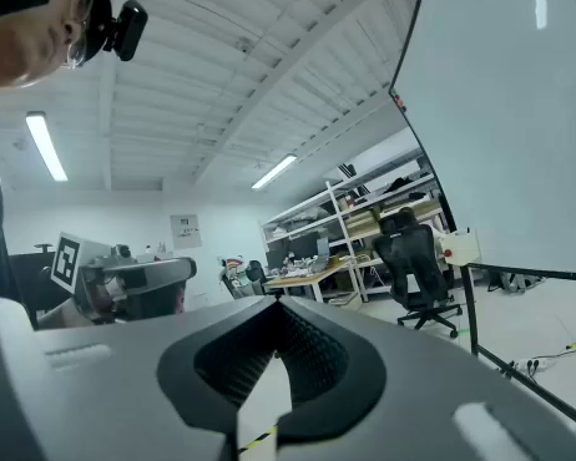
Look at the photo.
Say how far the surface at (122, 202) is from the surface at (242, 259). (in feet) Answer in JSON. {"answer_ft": 7.3}
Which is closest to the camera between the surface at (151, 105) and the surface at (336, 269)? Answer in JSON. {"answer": "surface at (151, 105)"}
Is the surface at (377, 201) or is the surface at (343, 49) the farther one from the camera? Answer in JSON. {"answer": "surface at (377, 201)"}
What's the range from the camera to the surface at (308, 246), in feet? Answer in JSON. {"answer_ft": 9.6}
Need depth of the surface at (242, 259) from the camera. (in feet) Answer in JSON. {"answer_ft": 8.2}
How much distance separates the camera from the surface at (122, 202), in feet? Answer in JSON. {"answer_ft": 8.0}
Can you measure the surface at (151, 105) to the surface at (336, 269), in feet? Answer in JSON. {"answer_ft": 9.4}
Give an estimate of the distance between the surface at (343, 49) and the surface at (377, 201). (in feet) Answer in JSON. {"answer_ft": 6.3}
